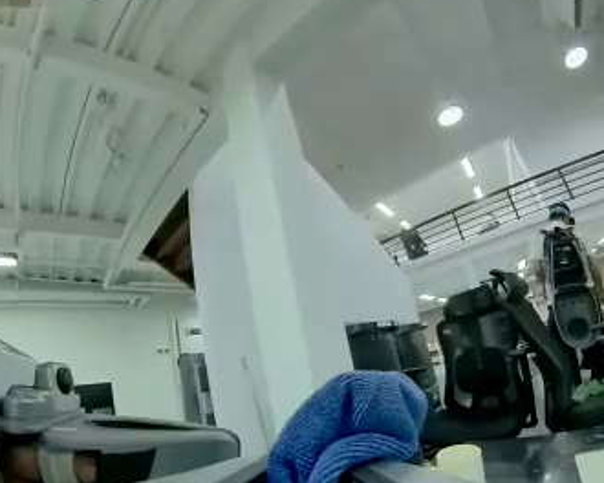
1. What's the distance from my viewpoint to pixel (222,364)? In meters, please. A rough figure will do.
1.5 m, roughly.
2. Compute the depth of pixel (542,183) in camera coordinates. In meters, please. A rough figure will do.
4.6 m.
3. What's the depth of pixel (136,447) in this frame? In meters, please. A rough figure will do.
About 0.1 m from the camera.
